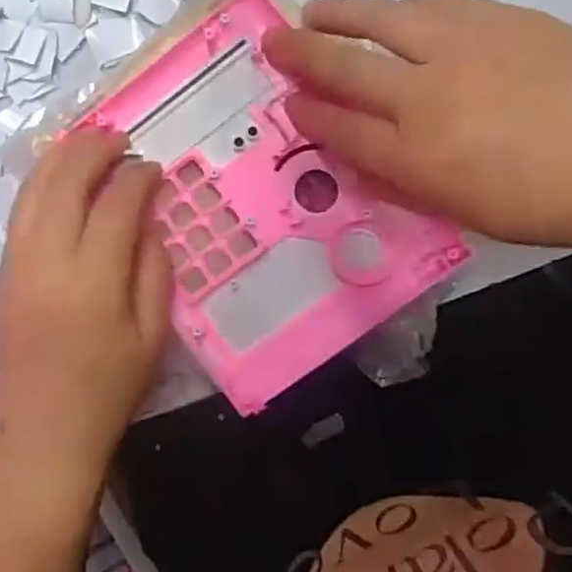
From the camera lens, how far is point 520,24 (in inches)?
9.24

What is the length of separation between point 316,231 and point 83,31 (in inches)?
6.48

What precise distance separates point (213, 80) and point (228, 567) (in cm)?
31.7

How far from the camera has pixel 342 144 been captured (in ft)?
0.92

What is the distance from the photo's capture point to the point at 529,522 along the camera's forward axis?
270 mm

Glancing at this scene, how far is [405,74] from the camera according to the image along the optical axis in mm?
242

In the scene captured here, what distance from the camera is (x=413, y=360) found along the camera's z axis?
0.35 meters

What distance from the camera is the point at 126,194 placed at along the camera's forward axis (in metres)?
0.28

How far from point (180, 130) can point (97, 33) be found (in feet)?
0.25

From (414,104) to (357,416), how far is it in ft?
0.86

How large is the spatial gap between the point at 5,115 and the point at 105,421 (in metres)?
0.18

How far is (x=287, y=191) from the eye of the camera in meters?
0.31

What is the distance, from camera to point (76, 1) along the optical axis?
0.31 metres

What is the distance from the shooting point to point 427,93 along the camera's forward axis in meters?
0.24

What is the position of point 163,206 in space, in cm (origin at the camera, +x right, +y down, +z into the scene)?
(-6.1, -4.0, 31.3)

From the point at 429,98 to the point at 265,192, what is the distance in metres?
0.10

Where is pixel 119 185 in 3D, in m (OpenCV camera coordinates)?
(-0.074, -0.045, 0.274)

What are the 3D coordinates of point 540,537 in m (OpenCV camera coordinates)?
(0.085, 0.082, 0.264)
